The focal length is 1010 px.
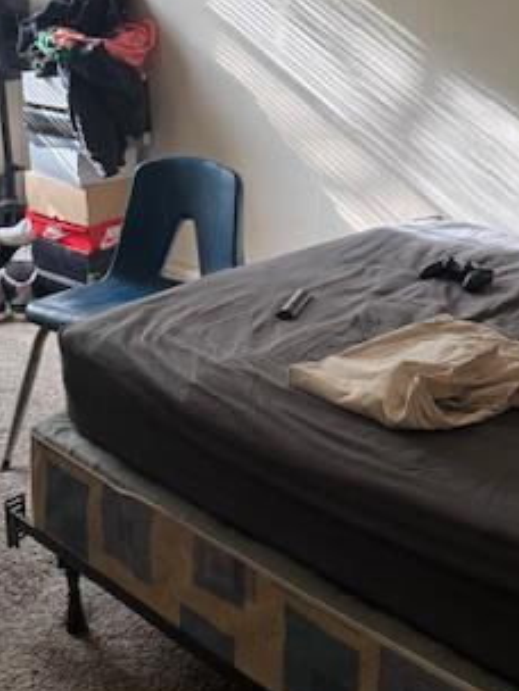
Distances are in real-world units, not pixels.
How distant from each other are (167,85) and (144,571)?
8.15 ft

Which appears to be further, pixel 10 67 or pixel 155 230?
pixel 10 67

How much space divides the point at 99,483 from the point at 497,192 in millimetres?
1591

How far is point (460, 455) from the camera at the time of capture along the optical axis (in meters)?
1.54

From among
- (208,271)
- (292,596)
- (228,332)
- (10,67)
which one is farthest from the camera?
(10,67)

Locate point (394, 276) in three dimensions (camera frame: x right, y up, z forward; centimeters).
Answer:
(32, 17, 240)

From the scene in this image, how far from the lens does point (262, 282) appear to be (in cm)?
231

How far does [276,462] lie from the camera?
5.49 ft

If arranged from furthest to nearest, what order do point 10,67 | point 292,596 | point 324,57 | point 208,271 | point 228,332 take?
point 10,67, point 324,57, point 208,271, point 228,332, point 292,596

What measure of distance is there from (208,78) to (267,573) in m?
2.52

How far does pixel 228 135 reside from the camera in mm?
3763

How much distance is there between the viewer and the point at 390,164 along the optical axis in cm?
325

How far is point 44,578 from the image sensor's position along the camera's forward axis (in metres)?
2.39

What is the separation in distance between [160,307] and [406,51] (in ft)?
4.63

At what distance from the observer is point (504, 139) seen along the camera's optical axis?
2.93 m

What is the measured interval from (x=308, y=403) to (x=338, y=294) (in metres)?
0.59

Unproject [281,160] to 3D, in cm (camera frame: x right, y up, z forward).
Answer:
(8, 67, 360)

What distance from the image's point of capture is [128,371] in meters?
1.96

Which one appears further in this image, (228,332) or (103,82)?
(103,82)

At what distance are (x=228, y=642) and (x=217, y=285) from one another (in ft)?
2.65

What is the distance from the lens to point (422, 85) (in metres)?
3.07

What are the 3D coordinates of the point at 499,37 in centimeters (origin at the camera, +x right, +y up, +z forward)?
(70, 90, 285)

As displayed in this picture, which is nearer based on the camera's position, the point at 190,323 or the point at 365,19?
the point at 190,323
